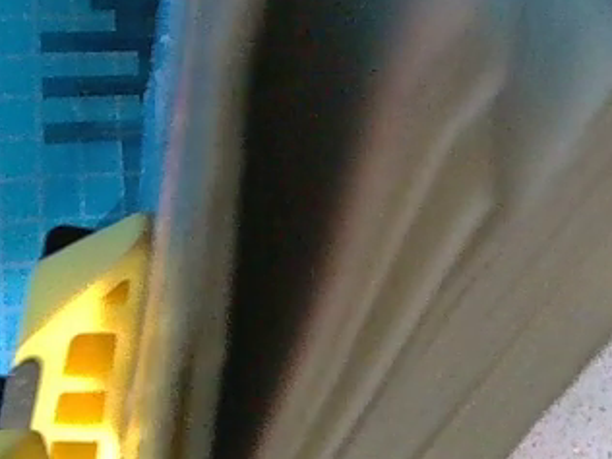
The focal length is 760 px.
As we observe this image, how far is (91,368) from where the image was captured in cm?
16.2

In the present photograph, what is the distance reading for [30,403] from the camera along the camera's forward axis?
15.7 centimetres

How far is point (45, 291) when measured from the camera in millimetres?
169

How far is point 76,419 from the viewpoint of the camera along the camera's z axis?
0.531ft

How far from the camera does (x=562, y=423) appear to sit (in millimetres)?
405

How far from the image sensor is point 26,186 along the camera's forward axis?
68.9 cm
